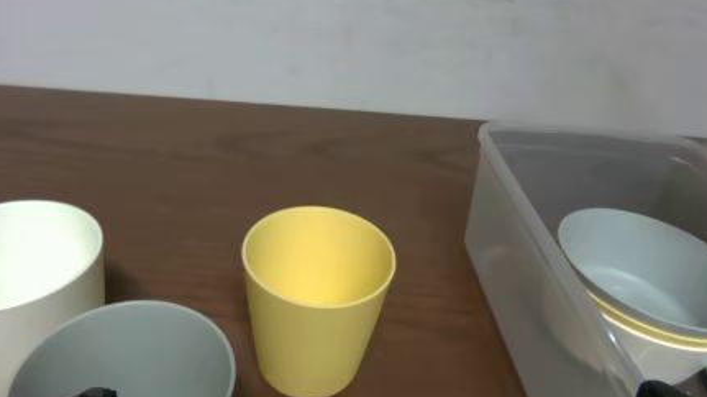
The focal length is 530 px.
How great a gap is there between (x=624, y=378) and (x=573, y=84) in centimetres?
49.2

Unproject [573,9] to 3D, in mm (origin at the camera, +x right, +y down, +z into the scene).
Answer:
(235, -202, 571)

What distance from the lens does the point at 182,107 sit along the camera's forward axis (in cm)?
57.2

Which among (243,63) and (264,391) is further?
(243,63)

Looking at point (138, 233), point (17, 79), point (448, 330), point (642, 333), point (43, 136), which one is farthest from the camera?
point (17, 79)

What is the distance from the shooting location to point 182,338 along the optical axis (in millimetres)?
222

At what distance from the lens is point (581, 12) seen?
1.881 feet

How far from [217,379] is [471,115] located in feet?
1.61

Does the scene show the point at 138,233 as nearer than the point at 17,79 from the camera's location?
Yes

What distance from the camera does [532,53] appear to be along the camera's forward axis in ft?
1.95

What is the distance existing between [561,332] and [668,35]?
49.1cm

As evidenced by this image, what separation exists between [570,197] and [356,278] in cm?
20.9

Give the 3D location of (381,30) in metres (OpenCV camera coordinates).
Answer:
(0.030, -0.176, 0.569)

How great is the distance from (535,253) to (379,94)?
36.9cm

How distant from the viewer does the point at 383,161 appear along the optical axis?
1.731 feet

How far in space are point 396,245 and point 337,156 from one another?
0.14m

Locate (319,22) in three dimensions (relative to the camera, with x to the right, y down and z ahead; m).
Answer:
(-0.035, -0.182, 0.560)

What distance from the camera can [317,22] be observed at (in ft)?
1.84

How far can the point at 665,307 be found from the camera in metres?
0.35

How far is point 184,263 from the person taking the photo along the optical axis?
1.205 feet

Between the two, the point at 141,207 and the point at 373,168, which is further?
the point at 373,168

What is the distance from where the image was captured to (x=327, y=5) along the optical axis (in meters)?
0.55

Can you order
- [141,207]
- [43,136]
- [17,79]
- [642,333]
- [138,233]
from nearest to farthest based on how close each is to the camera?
[642,333] → [138,233] → [141,207] → [43,136] → [17,79]
